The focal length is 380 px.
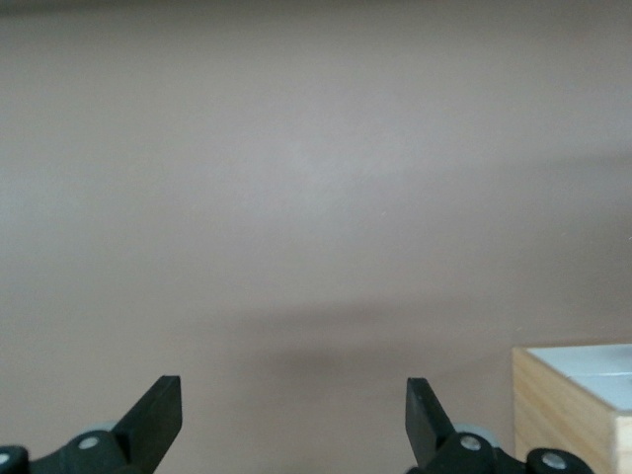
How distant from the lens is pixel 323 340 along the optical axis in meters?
0.56

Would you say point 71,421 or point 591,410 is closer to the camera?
point 591,410

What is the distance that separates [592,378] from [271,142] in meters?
0.49

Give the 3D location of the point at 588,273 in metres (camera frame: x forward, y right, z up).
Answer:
(0.542, 0.385, -0.045)

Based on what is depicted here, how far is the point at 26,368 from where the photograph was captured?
1.873ft

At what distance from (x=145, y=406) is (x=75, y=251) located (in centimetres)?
52.9

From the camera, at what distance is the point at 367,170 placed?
0.54m

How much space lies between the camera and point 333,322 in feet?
1.82

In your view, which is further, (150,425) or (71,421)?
(71,421)

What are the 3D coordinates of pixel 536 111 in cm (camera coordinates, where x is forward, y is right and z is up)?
(53.0, 30.4, 18.2)

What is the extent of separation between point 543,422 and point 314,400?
11.85 inches

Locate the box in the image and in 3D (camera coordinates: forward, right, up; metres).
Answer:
[568, 410], at (0.422, 0.277, -0.188)

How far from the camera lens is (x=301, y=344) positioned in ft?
1.83

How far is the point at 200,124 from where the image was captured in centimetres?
54.3

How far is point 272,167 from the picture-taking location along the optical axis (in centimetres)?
54.4

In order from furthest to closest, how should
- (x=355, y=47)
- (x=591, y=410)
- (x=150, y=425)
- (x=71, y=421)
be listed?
(x=71, y=421) → (x=355, y=47) → (x=591, y=410) → (x=150, y=425)

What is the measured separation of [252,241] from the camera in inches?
21.71

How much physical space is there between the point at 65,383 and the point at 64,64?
0.47 m
